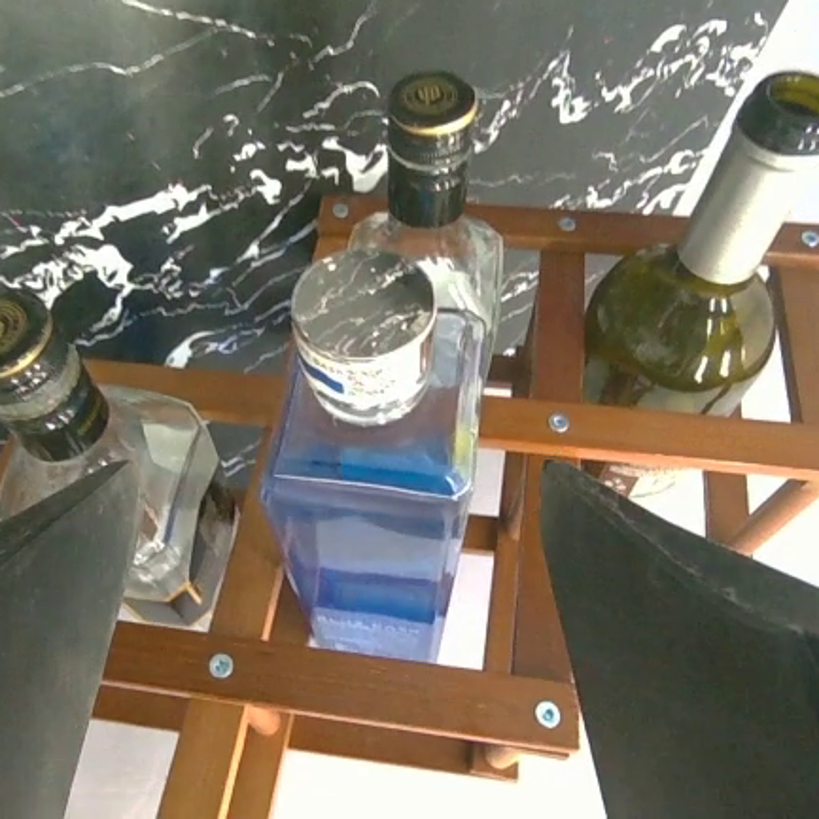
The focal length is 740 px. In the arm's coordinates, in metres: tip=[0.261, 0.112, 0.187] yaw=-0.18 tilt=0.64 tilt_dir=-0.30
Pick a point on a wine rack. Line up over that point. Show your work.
Wine rack: at (243, 691)
Spot straight below the gripper: (13, 77)
Gap right in the image ≈ -0.033 m (measured parallel to the ground, though from here the point appears right of the landing spot)
Gap up in the image ≈ -0.120 m
Image right, in the arm's axes = (cos(yaw), sin(yaw)) = (cos(-0.18), sin(-0.18)) = (0.984, -0.179)
Image up, in the arm's axes = (-sin(yaw), cos(yaw)) = (0.179, 0.984)
Move = gap right · image right + gap up · image up = -0.033 · (0.984, -0.179) + (-0.120) · (0.179, 0.984) = (-0.054, -0.112) m
Goal = tip + move = (0.261, 0.112) + (-0.054, -0.112) = (0.207, 0.000) m
Distance to move = √((-0.054)² + (-0.112)²) = 0.124 m
Already lined up (within 0.02 m)? 0.124 ≥ 0.02, so no
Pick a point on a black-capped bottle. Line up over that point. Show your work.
Black-capped bottle: at (74, 426)
Spot straight below the gripper: (13, 77)
Gap right in the image ≈ -0.036 m (measured parallel to the ground, though from here the point appears right of the landing spot)
Gap up in the image ≈ -0.058 m
Image right, in the arm's axes = (cos(yaw), sin(yaw)) = (cos(-0.18), sin(-0.18)) = (0.984, -0.179)
Image up, in the arm's axes = (-sin(yaw), cos(yaw)) = (0.179, 0.984)
Move = gap right · image right + gap up · image up = -0.036 · (0.984, -0.179) + (-0.058) · (0.179, 0.984) = (-0.046, -0.051) m
Goal = tip + move = (0.261, 0.112) + (-0.046, -0.051) = (0.215, 0.061) m
Distance to move = √((-0.046)² + (-0.051)²) = 0.069 m
Already lined up (within 0.02 m)? 0.069 ≥ 0.02, so no
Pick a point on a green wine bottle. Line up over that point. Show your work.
Green wine bottle: at (679, 318)
Spot straight below the gripper: (13, 77)
Gap right in the image ≈ 0.174 m
Gap up in the image ≈ -0.086 m
Image right, in the arm's axes = (cos(yaw), sin(yaw)) = (cos(-0.18), sin(-0.18)) = (0.984, -0.179)
Image up, in the arm's axes = (-sin(yaw), cos(yaw)) = (0.179, 0.984)
Move = gap right · image right + gap up · image up = 0.174 · (0.984, -0.179) + (-0.086) · (0.179, 0.984) = (0.156, -0.116) m
Goal = tip + move = (0.261, 0.112) + (0.156, -0.116) = (0.417, -0.004) m
Distance to move = √(0.156² + (-0.116)²) = 0.194 m
Already lined up (within 0.02 m)? 0.194 ≥ 0.02, so no
